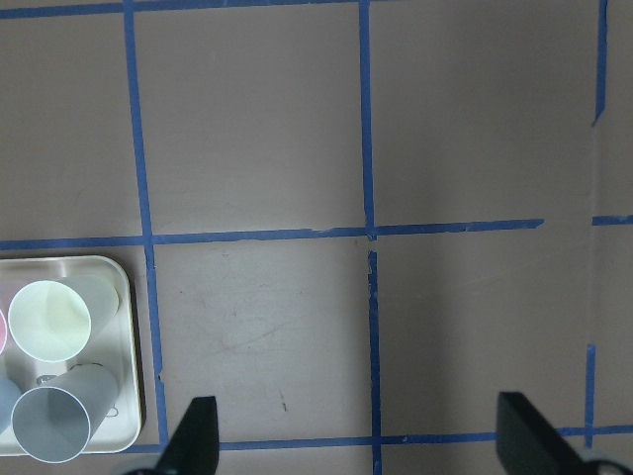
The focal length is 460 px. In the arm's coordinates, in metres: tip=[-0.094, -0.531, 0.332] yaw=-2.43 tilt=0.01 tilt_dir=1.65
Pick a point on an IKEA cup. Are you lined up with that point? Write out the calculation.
IKEA cup: pixel (55, 316)
Where the gripper would land: (332, 257)
Gap right in the picture ≈ -0.288 m
Gap up in the picture ≈ -0.055 m
Picture right, in the arm's axes = (cos(yaw), sin(yaw)) = (cos(-2.43), sin(-2.43)) = (-0.757, -0.653)
Picture up, in the arm's axes = (-sin(yaw), cos(yaw)) = (0.653, -0.757)
Move = gap right · picture right + gap up · picture up = -0.288 · (-0.757, -0.653) + (-0.055) · (0.653, -0.757) = (0.182, 0.230) m
Goal = tip + move = (-0.094, -0.531) + (0.182, 0.230) = (0.088, -0.301) m
Distance to move = √(0.182² + 0.230²) = 0.293 m
Lined up (within 0.02 m)? 0.293 ≥ 0.02, so no
